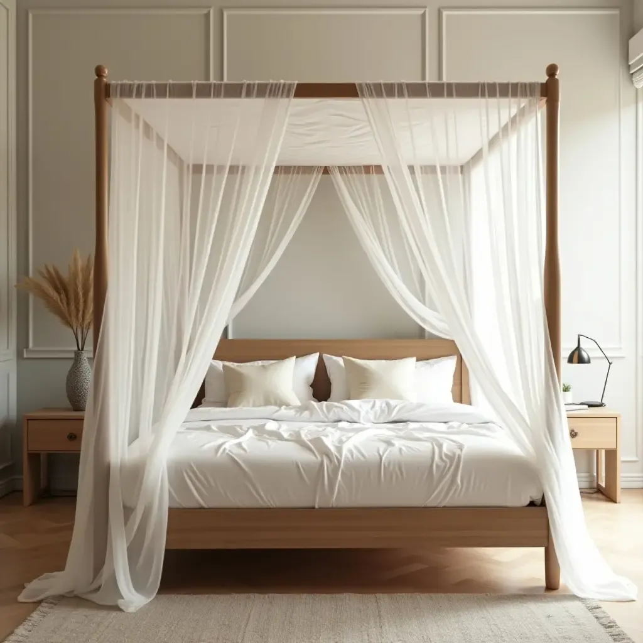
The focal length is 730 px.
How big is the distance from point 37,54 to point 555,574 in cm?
452

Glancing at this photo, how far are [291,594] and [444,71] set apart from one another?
3.56m

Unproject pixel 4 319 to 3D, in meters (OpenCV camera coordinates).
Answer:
(-2.11, -0.01, 4.83)

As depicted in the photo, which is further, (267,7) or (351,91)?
(267,7)

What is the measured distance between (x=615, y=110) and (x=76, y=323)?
387 cm

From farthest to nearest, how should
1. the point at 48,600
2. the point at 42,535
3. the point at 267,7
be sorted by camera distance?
the point at 267,7
the point at 42,535
the point at 48,600

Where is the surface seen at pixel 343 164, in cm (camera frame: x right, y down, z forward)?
(14, -100, 463)

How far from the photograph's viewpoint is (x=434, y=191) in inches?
130

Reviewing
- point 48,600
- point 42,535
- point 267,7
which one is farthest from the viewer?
point 267,7

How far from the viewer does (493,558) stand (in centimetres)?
357

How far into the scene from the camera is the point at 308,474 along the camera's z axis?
3.08 metres

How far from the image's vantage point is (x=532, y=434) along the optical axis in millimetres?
3094

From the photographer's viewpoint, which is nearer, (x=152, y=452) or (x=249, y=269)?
(x=152, y=452)

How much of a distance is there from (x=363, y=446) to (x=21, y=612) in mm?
1558

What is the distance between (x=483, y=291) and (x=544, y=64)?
6.74ft

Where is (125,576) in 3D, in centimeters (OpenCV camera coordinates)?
(-80, 105, 298)

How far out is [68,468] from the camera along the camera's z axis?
495 cm

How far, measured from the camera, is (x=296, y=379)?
15.3ft

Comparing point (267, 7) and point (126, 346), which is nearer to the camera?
point (126, 346)

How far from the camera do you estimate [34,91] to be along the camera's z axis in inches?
195

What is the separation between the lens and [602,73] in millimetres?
4969

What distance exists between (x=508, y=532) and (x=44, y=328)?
3404mm

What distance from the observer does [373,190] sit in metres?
4.75
